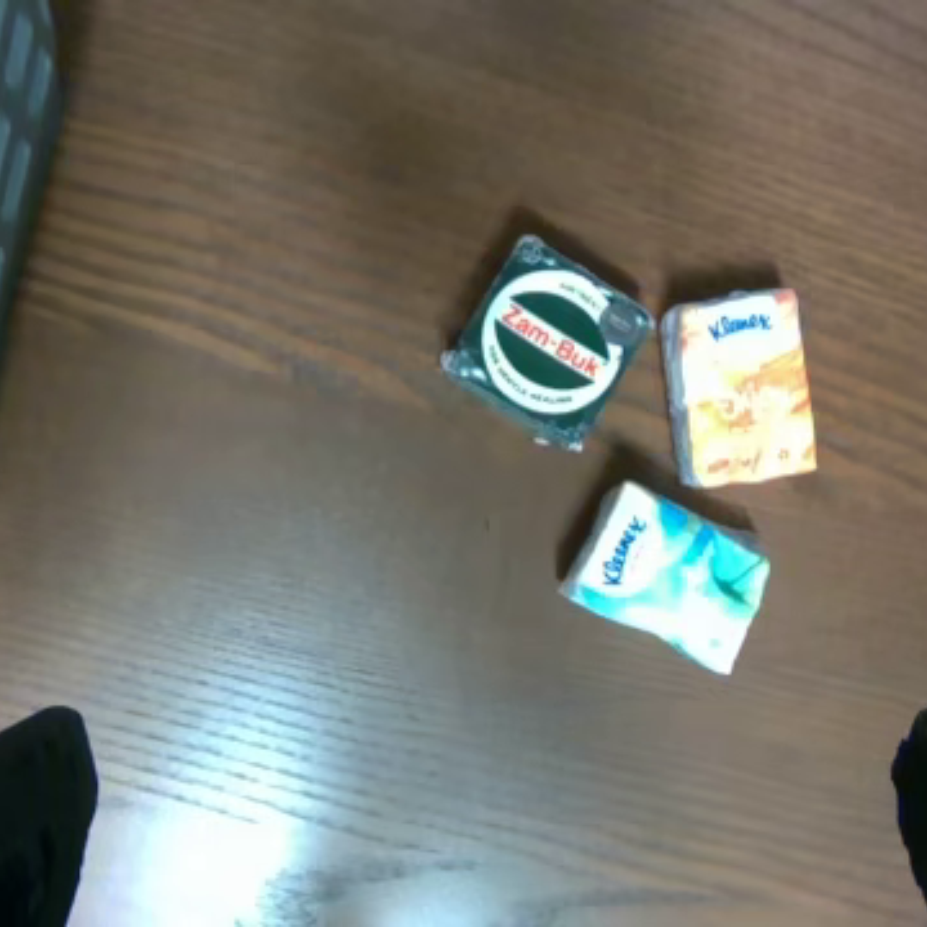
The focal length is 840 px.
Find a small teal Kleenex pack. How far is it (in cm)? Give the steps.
Pixel: (668, 575)
Endpoints: (590, 536), (753, 612)
Apparent size = sqrt((753 - 590)^2 + (612 - 536)^2) = 180 px
Real size: about 7.3 cm
Distance = focal length * real size / apparent size = 840 * 7.3 / 180 = 34.1 cm
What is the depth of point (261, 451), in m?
0.33
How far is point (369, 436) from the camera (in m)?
0.34
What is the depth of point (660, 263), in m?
0.35
